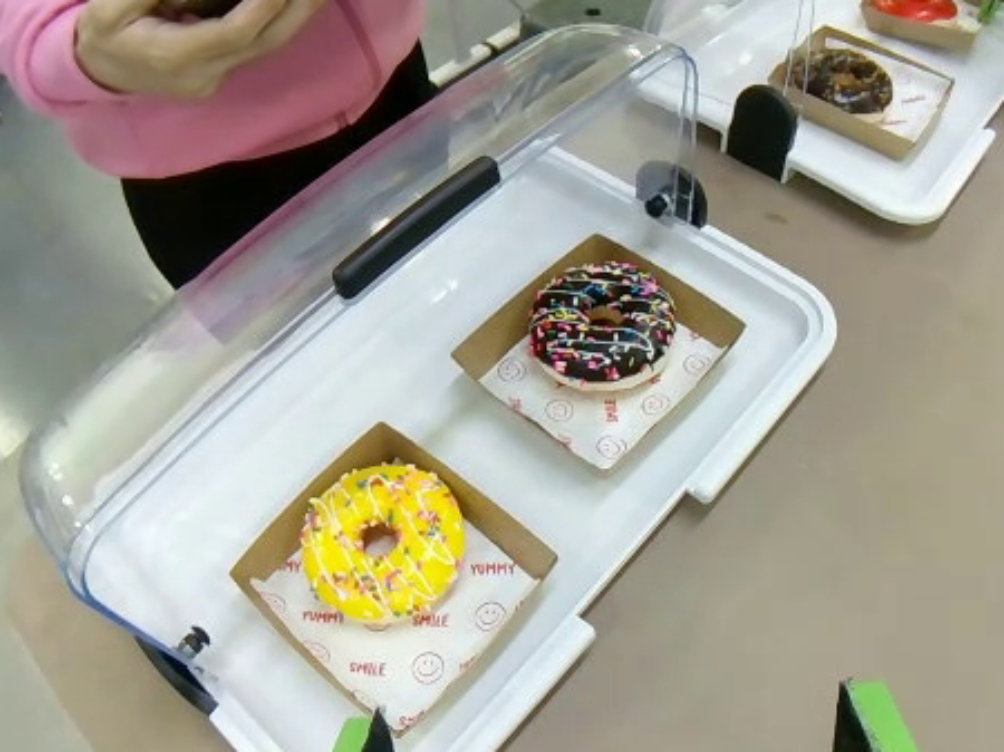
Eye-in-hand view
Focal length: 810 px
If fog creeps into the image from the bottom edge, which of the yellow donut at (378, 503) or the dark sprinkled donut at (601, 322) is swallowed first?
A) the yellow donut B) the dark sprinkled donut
A
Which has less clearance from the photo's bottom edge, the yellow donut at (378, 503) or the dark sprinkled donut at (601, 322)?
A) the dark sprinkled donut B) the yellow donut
B
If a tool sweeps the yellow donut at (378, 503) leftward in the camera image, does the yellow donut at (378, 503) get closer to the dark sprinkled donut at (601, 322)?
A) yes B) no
B
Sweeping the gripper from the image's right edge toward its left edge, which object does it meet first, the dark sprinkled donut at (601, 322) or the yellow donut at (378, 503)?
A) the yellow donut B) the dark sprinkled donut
B
